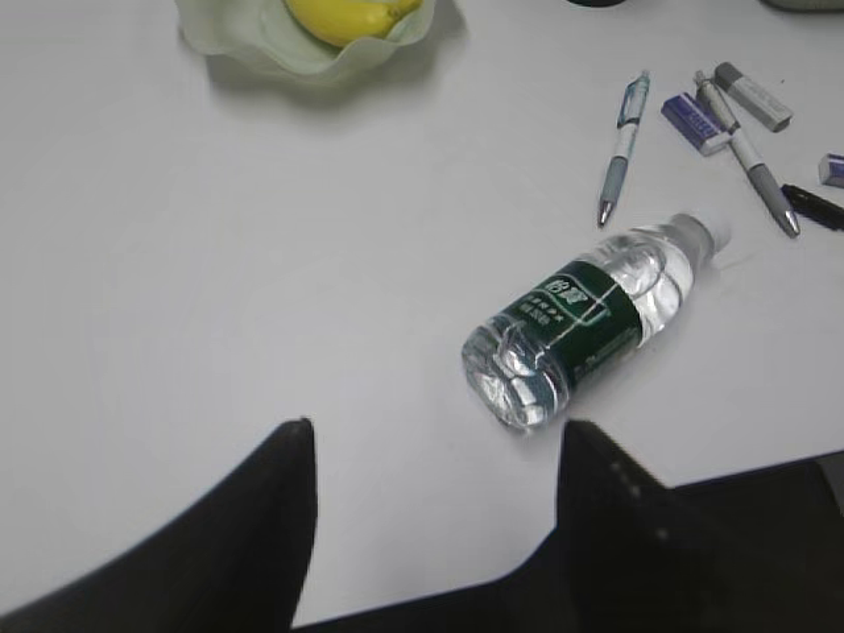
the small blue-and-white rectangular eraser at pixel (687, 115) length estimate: 4.9 cm.
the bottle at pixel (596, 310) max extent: 17.4 cm.
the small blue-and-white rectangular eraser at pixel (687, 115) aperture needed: 2.3 cm.
